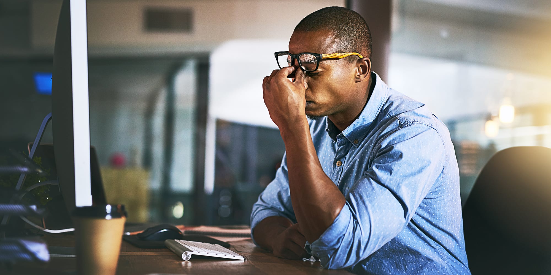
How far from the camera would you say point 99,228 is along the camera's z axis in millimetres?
752

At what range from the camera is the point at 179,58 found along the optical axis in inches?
184

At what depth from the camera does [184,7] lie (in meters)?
4.56

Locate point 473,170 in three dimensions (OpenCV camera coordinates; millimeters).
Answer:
(1627, 269, 3637)

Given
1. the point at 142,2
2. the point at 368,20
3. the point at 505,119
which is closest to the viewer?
the point at 368,20

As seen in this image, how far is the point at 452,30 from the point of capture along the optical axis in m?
3.74

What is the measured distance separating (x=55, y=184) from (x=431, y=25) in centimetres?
355

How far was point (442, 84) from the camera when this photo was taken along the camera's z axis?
377 centimetres

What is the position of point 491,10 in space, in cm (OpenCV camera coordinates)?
(176, -104, 360)

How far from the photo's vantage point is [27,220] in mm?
1131

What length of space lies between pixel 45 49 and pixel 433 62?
4012 mm

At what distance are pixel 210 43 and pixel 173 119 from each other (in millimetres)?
912

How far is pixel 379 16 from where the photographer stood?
2.40m

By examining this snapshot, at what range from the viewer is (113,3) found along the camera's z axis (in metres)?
4.58

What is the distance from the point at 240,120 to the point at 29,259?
3.93 meters

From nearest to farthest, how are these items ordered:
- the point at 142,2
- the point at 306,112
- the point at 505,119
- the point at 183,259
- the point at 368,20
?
the point at 183,259
the point at 306,112
the point at 368,20
the point at 505,119
the point at 142,2

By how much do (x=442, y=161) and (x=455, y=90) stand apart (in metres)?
2.83

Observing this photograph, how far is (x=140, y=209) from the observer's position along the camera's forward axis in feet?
15.6

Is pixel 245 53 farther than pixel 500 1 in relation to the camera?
Yes

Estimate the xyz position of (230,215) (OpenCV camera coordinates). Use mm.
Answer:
(-475, 829, 4688)

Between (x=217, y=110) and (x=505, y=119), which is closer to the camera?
(x=505, y=119)

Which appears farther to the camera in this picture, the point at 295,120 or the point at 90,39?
the point at 90,39

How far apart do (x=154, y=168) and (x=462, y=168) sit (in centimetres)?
308
